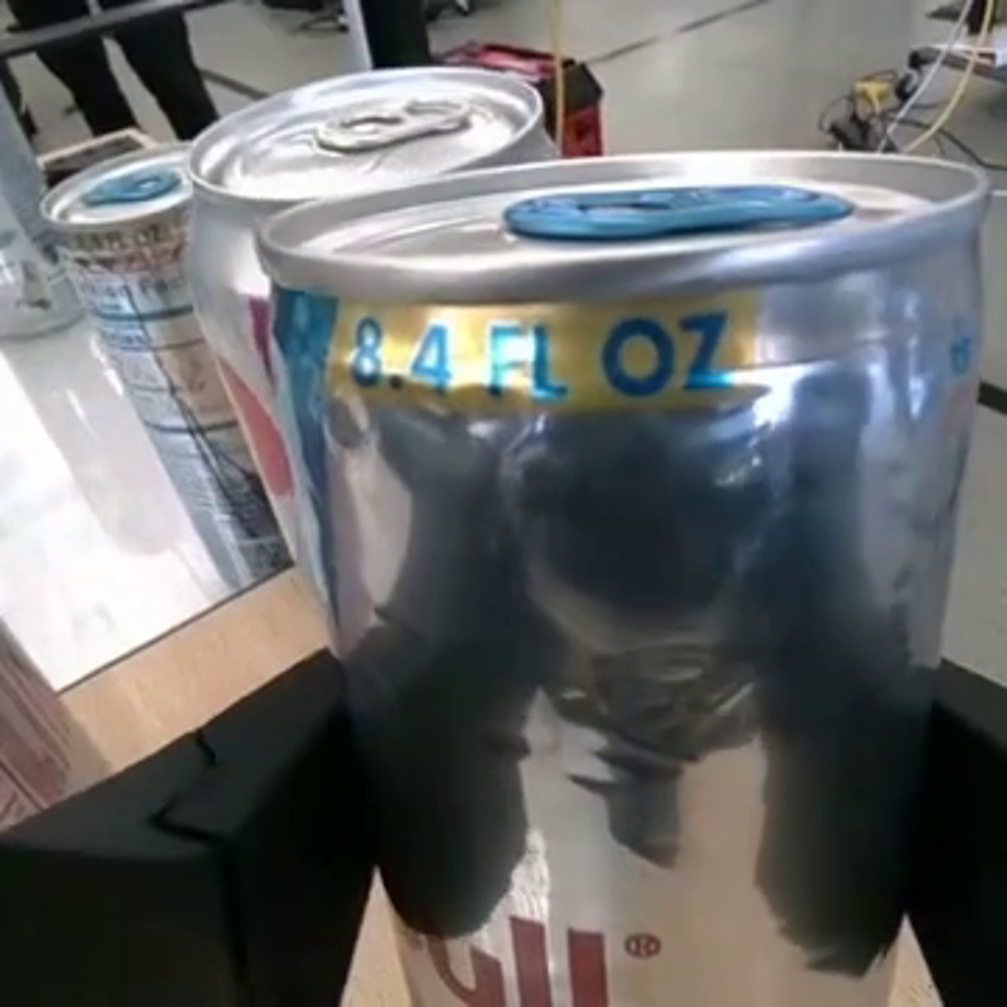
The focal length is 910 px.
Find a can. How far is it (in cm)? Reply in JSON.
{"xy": [619, 563], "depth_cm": 6.4}
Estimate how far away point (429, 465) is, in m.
0.065
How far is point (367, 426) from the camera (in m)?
0.066
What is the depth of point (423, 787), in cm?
7.7
